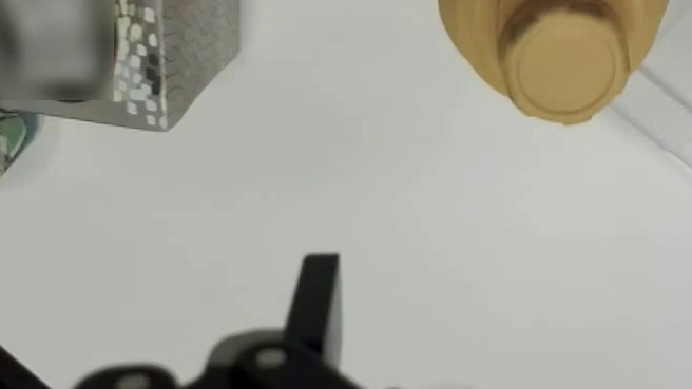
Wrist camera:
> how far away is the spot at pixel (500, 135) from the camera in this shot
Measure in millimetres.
The camera is 531 millimetres from the spot at pixel (500, 135).
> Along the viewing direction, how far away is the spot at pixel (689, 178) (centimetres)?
Looks like 52 centimetres.
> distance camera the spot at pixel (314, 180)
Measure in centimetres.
Looks like 58 centimetres.
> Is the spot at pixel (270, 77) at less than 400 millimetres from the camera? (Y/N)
N
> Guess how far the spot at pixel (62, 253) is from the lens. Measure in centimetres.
Close to 66 centimetres.
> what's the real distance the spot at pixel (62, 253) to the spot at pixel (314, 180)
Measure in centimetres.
I get 23 centimetres.
